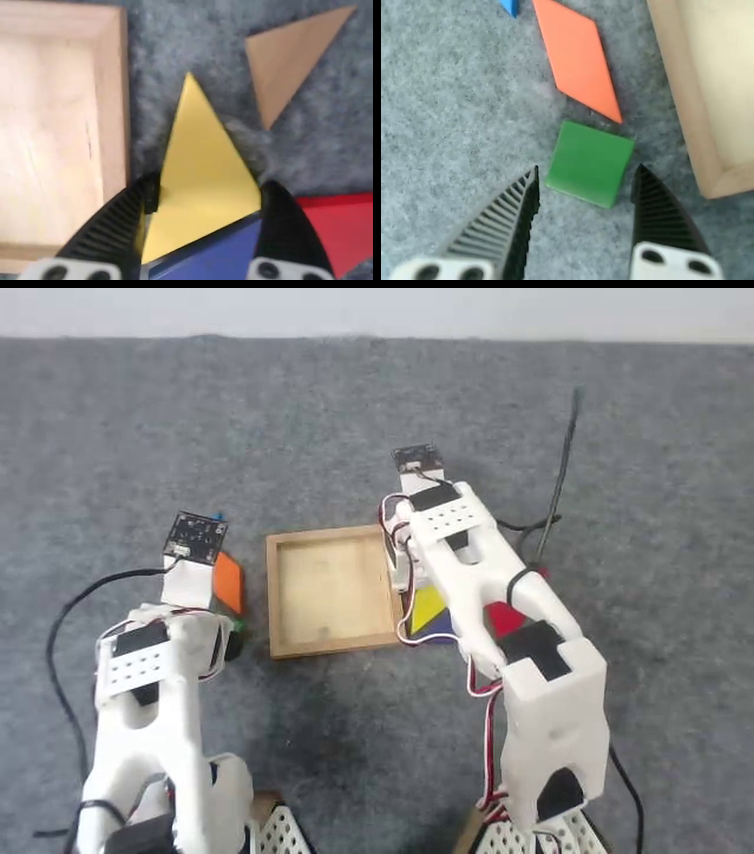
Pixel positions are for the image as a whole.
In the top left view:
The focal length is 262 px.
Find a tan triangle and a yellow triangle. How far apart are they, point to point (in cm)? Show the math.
Tan triangle: at (289, 55), depth ≈ 8.8 cm
Yellow triangle: at (201, 168), depth ≈ 10.8 cm
Offset across the image ≈ 4.9 cm
Depth offset = 10.8 - 8.8 = 2.0 cm
Straight-line distance = √(offset across the image² + depth offset²) = √(4.9² + 2.0²) = 5.3 cm
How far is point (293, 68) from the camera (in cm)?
9.0
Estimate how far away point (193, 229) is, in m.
0.120
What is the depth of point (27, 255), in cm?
13.0
